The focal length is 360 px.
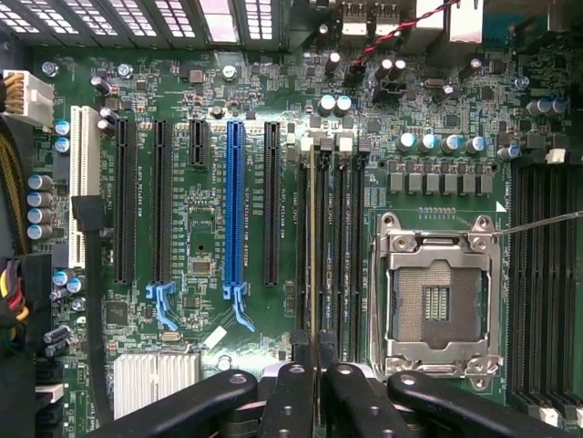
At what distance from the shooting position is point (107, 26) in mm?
180

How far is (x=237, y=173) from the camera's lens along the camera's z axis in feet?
0.645

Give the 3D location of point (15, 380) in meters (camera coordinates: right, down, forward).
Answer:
(-0.130, 0.074, 0.168)

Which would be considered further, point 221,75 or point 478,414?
point 221,75

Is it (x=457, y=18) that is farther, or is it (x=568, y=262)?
(x=568, y=262)

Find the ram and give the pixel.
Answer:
(312, 245)

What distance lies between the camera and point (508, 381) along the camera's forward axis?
0.208m

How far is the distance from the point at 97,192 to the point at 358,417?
180 mm

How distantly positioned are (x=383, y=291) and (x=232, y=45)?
163 mm

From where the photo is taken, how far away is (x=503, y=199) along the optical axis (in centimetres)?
20.9

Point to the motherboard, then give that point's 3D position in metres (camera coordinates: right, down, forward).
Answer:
(209, 110), at (-0.046, -0.064, 0.204)

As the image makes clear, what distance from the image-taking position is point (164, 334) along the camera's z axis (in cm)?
20.2

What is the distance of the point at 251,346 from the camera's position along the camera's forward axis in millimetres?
205

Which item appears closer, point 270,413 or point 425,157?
point 270,413

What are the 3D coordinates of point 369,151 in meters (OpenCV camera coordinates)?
(0.041, -0.037, 0.187)

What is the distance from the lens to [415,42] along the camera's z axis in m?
0.194

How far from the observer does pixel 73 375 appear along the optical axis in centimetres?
20.2

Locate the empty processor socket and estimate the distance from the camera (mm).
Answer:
(439,301), 206 mm

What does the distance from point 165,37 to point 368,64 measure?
0.113m

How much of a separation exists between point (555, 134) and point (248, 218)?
0.616ft
